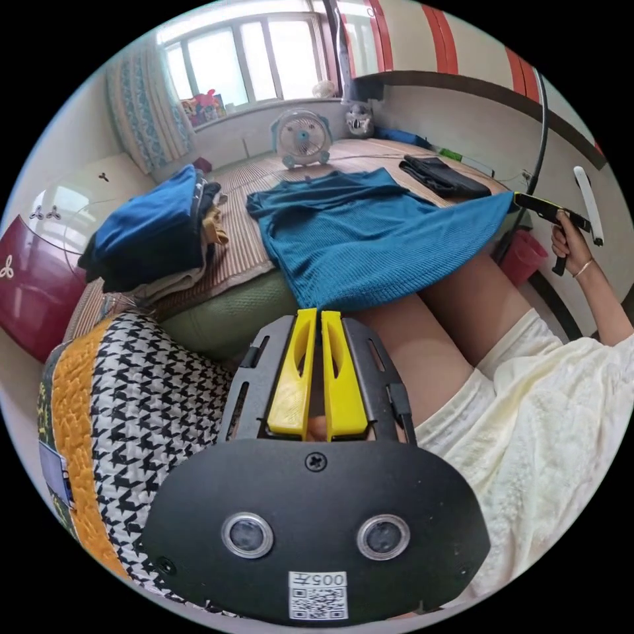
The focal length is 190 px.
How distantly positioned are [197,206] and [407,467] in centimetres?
49.0

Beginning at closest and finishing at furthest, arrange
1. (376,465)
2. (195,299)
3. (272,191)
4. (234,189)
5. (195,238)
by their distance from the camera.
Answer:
1. (376,465)
2. (195,238)
3. (195,299)
4. (272,191)
5. (234,189)

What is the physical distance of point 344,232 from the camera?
1.389 ft

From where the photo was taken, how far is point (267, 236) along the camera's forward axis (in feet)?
1.319

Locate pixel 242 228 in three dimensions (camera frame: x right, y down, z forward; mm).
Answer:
(-226, -273, 480)

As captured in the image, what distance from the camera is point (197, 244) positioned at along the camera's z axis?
307 mm

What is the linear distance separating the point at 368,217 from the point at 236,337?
45.2 cm

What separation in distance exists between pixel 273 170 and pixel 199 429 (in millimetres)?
1147

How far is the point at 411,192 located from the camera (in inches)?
19.28

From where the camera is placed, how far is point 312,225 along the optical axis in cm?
44.2

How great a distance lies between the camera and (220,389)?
38.6cm

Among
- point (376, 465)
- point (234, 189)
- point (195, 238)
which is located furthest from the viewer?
point (234, 189)

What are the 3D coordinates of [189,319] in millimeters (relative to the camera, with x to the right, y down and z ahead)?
(-282, -3, 349)

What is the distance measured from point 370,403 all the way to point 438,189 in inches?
30.15

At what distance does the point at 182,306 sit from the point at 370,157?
45.55 inches

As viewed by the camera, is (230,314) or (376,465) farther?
(230,314)

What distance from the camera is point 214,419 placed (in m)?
0.327

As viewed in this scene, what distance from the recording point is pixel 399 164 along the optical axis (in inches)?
25.23

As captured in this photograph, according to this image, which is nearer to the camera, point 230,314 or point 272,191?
point 230,314

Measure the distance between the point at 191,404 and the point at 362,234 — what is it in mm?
520

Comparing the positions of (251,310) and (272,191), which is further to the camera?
(272,191)

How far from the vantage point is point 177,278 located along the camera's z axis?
334 millimetres

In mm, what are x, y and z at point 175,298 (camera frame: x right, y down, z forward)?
(-347, -54, 368)
